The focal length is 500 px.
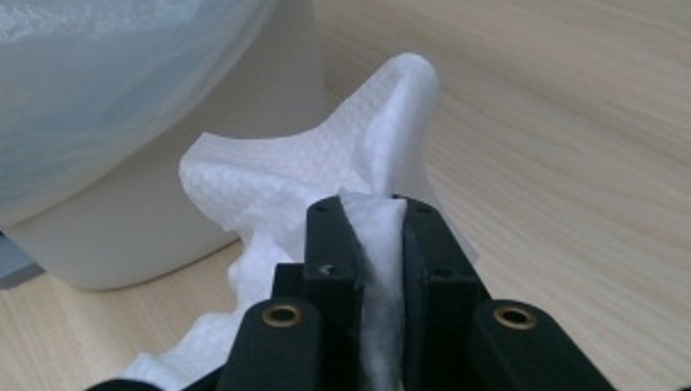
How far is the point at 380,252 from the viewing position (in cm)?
9.2

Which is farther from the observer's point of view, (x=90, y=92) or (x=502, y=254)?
(x=502, y=254)

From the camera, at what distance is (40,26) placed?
132 millimetres

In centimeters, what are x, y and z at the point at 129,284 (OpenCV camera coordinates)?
(-10.9, 4.5, 24.5)

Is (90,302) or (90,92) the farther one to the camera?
(90,302)

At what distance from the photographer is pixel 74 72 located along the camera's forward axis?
0.141 metres

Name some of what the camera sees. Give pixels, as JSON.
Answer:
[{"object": "towel", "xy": [339, 168]}]

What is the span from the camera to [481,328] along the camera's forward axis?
0.067m

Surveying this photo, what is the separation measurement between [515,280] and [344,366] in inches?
6.86

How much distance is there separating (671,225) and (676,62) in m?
0.136

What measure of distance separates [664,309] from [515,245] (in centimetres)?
6.4

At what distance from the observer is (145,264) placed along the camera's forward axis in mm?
237

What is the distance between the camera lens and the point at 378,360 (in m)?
0.083

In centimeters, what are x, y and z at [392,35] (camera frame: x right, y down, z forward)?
(3.5, -12.1, 38.0)

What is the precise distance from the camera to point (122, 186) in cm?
19.8

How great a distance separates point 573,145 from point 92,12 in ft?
0.812

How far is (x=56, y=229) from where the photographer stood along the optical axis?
7.96 inches

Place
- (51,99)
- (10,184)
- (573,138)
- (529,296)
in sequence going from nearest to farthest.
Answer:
(51,99) < (10,184) < (529,296) < (573,138)
